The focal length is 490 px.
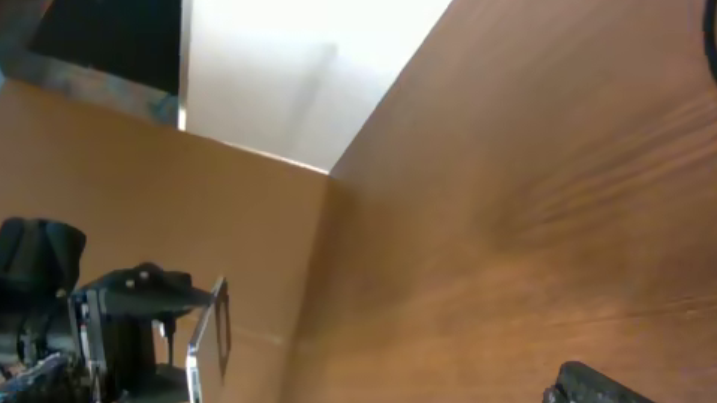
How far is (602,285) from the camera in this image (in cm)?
27.3

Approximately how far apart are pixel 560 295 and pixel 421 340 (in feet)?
0.594

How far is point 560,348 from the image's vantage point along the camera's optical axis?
0.288 meters

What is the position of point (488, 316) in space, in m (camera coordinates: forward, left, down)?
(0.365, -0.095, 0.085)

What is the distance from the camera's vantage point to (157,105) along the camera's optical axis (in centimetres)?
110.6

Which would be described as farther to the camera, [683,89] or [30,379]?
[683,89]

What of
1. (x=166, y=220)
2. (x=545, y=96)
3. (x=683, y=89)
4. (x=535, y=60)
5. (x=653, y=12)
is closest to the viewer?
(x=683, y=89)

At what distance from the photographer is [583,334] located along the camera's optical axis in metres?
0.275

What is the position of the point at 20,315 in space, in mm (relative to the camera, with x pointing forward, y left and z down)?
(375, 276, 93)

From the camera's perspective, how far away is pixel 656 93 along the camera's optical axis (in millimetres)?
278

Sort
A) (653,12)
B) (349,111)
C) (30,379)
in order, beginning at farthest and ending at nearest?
(349,111) > (653,12) > (30,379)

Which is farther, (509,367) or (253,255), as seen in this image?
(253,255)

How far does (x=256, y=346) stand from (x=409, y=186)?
1.828 ft

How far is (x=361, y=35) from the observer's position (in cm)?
76.7

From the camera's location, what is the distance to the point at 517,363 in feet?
1.053

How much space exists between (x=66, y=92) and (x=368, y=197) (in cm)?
78.1

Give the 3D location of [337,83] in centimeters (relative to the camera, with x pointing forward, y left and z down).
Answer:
(87.8, 3.9, -21.3)

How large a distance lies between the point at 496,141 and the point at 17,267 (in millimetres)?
428

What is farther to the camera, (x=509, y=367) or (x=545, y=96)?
(x=545, y=96)

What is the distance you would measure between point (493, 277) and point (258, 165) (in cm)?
84.6

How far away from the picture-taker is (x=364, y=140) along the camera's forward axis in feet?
2.997

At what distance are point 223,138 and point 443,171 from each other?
0.725 meters

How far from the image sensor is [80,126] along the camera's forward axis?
3.424 feet
